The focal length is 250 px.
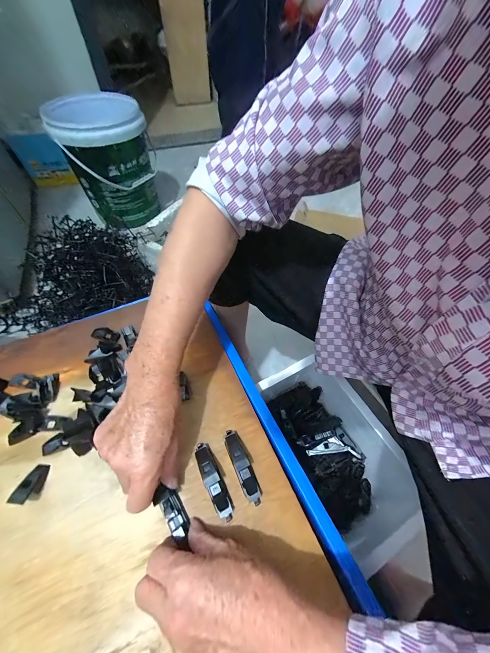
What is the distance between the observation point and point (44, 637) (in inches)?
8.65

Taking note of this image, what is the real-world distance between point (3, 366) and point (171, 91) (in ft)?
6.847

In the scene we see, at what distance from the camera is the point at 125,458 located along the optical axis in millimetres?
225

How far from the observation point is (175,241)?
0.258m

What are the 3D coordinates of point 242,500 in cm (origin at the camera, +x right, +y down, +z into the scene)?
(-0.3, 20.0, 28.3)

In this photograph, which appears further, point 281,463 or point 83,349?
point 83,349

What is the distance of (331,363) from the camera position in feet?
1.286

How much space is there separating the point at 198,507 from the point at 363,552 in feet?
0.861

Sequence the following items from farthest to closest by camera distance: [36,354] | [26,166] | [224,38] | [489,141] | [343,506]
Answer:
[26,166], [224,38], [343,506], [36,354], [489,141]

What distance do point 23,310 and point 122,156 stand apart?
0.590 metres

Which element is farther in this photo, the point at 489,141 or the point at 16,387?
the point at 16,387

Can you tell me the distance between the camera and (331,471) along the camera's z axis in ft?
1.633

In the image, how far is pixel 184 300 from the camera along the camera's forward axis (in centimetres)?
25.2

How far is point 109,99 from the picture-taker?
0.871m

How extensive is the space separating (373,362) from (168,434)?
0.876ft

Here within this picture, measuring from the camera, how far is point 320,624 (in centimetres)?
16.5

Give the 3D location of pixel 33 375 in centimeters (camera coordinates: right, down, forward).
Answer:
(-29.9, 6.9, 34.9)

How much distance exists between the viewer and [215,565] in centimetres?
20.0

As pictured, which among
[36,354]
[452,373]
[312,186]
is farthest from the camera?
[36,354]

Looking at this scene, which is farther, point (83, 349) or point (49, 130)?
point (49, 130)

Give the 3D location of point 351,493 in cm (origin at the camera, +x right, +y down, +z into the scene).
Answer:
(21.3, 33.5, 49.2)

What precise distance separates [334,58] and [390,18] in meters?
0.042

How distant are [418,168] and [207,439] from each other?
33.8cm
